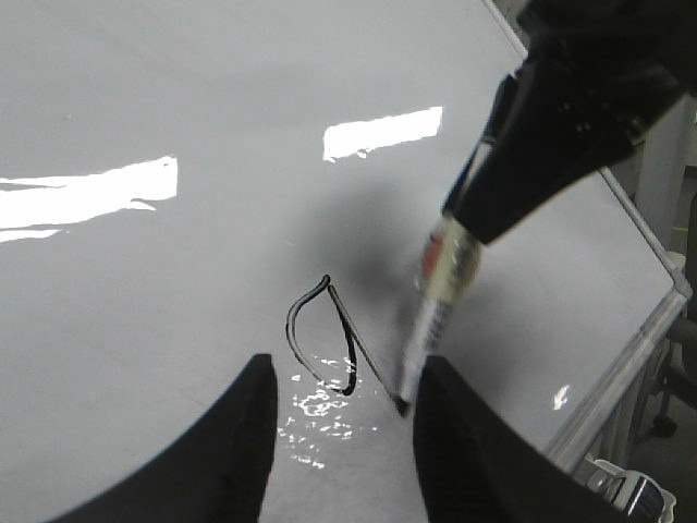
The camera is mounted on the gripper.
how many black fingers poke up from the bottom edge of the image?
two
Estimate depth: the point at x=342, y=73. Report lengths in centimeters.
39.1
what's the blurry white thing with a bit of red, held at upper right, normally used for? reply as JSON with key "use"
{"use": "writing or drawing"}
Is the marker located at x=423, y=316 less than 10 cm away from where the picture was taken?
no
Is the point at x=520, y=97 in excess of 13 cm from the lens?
yes
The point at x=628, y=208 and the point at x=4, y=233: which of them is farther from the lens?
point at x=628, y=208
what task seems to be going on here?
drawing on a whiteboard
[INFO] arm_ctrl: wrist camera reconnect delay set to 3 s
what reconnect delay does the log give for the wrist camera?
The wrist camera reconnect delay is 3 s.
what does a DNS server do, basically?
turns domain names into IP addresses
